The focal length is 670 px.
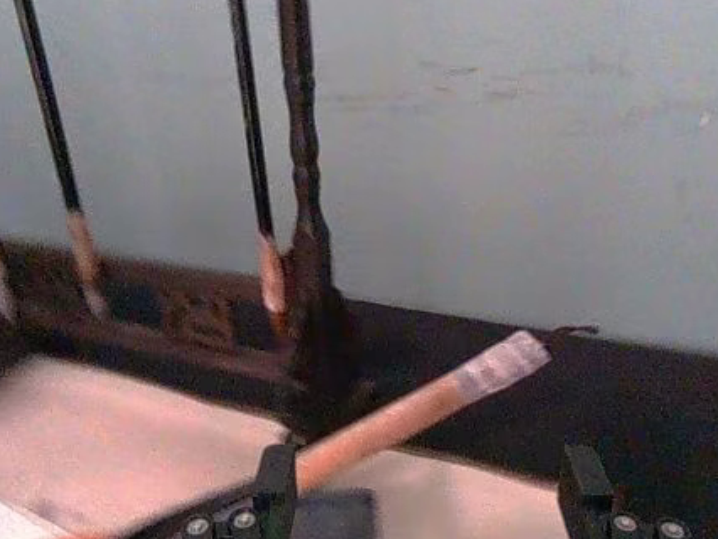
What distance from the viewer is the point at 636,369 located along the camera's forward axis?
0.412 metres

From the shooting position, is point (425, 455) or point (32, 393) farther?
point (32, 393)

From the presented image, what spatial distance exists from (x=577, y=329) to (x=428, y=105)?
189mm

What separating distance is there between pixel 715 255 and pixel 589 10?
6.69 inches

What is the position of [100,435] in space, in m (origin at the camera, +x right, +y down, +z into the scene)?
(-0.153, 0.098, 0.404)

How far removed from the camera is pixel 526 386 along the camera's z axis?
16.06 inches

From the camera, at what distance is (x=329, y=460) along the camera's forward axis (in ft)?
0.814

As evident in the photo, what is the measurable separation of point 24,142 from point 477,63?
1.467 ft

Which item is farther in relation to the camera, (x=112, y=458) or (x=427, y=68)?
(x=427, y=68)

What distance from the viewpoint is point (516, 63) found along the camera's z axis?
406mm

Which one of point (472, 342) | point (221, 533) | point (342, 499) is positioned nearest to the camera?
point (221, 533)

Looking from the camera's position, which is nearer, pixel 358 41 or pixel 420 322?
pixel 358 41

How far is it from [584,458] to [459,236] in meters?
0.330

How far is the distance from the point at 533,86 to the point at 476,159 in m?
0.063

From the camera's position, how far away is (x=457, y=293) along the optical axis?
1.636 ft

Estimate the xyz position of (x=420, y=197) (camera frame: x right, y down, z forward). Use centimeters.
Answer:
(4.5, -5.2, 47.7)

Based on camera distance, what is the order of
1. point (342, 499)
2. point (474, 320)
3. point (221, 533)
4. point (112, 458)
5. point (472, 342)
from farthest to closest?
point (474, 320), point (472, 342), point (112, 458), point (342, 499), point (221, 533)

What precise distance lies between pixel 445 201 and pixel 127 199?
30.5 centimetres

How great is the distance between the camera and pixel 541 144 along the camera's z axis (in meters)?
0.421

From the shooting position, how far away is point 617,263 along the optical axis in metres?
0.433

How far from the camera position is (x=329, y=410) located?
1.148ft

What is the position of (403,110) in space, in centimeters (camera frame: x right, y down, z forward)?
(3.1, -11.0, 45.4)

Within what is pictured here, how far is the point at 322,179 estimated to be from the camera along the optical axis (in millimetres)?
508
